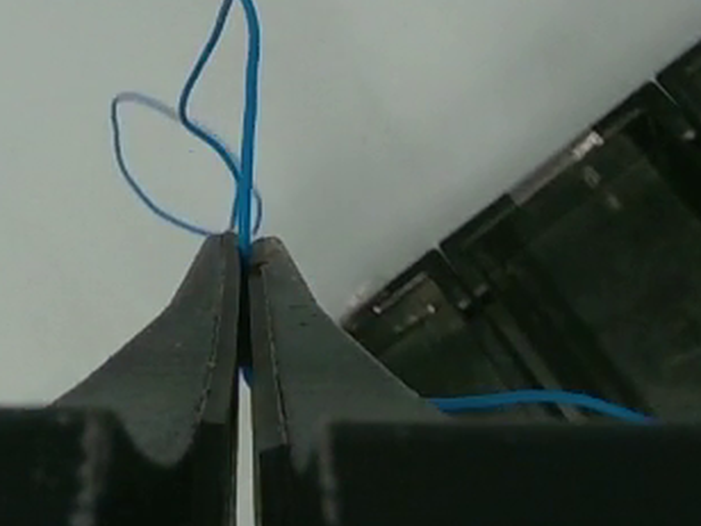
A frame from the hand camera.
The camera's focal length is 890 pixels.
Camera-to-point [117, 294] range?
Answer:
22.8 inches.
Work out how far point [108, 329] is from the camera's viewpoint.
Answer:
22.8 inches.
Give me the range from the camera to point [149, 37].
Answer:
23.2 inches.
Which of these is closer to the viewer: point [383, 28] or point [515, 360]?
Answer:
Point [515, 360].
